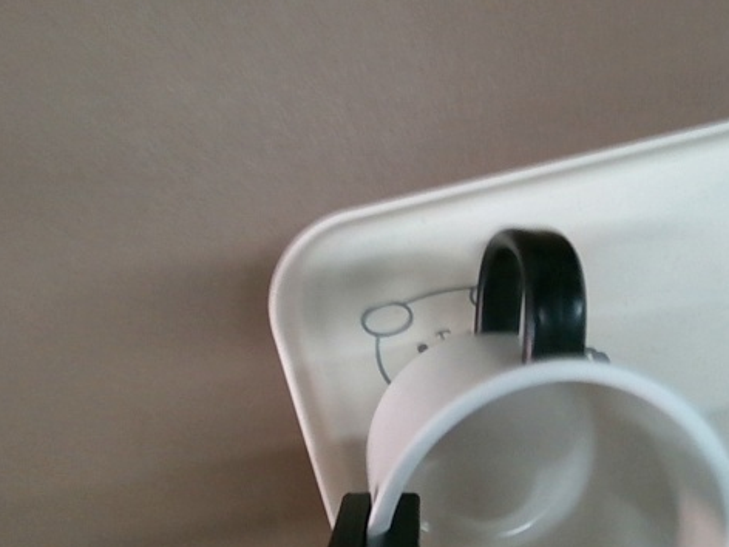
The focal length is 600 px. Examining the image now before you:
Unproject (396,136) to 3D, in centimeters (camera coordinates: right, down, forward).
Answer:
(1.1, -4.8, 21.1)

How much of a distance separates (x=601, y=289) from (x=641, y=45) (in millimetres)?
89

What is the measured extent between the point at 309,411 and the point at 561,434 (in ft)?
0.297

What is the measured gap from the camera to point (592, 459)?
0.643 ft

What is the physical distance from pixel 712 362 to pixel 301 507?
0.556ft

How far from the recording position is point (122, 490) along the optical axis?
8.83 inches

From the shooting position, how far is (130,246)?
21.4 cm

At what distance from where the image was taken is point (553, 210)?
0.214 m

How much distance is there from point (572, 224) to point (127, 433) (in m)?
0.179

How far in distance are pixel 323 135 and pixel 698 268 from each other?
0.486ft

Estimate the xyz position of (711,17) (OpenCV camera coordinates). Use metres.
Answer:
(0.125, -0.092, 0.208)

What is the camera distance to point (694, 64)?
0.210 meters

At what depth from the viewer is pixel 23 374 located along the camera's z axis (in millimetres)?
219

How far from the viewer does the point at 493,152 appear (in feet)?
0.697

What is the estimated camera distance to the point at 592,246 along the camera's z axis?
0.708ft

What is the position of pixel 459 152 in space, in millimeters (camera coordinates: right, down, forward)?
(34, -43, 212)

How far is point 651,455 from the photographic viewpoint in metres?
0.171

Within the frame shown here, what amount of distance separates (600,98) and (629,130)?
0.016 m
